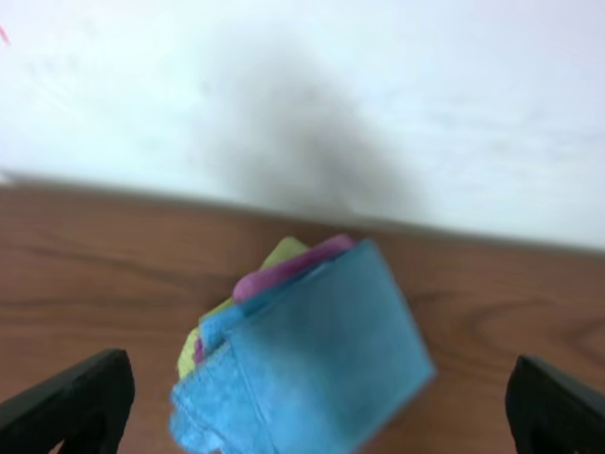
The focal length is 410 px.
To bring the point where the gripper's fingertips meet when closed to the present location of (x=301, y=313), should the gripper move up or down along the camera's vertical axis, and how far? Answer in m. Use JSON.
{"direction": "down", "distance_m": 0.026}

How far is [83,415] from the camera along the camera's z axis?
7.9cm

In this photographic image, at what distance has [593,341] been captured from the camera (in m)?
0.432

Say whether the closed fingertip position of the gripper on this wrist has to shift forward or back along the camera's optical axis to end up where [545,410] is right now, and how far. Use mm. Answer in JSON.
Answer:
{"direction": "back", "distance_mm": 18}

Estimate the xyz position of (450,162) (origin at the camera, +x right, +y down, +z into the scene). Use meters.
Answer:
(0.158, -0.069, 0.431)

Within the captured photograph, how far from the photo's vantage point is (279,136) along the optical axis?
0.435m

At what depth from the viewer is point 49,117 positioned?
1.479ft

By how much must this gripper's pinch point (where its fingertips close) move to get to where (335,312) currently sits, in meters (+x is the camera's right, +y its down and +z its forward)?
(0.022, 0.027, 0.198)

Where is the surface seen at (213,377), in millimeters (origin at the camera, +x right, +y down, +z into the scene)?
(-59, 100, 273)

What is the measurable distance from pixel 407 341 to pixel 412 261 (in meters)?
0.175

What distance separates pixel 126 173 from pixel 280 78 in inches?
9.82

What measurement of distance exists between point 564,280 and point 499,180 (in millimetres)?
147

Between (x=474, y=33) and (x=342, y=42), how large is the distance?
0.105m

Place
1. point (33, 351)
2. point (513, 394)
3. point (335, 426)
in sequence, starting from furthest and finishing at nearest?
point (33, 351) → point (335, 426) → point (513, 394)

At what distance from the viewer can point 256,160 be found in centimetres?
47.0

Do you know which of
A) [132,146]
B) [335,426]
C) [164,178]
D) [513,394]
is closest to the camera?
[513,394]

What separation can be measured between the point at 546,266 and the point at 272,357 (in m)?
0.370

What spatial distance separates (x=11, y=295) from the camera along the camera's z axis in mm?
434

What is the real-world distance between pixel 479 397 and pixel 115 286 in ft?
1.289

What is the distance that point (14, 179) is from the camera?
544 mm

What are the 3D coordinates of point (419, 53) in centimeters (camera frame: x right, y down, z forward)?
(9.8, -14.5, 33.8)

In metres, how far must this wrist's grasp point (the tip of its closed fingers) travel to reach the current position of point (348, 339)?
0.207

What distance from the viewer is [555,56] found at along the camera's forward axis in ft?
1.058

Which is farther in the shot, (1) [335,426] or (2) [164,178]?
(2) [164,178]

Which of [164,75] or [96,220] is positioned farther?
[96,220]

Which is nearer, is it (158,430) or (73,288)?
(158,430)

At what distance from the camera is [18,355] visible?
40.4cm
